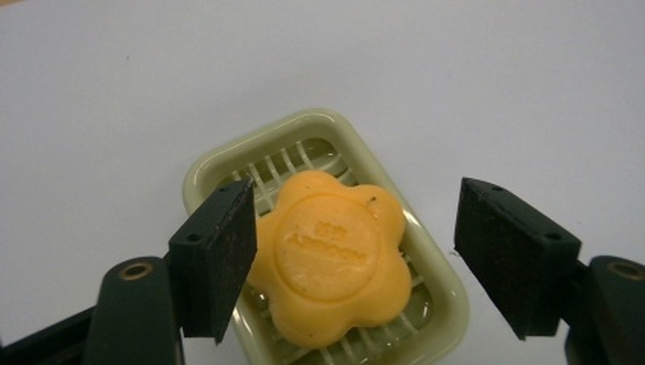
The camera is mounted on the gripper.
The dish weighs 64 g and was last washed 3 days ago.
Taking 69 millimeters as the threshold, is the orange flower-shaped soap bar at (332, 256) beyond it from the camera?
Yes.
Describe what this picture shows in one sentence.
An orange flower-shaped bar of soap sits in a pale green slatted dish on a white surface, between two black gripper jaws.
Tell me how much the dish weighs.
64 g
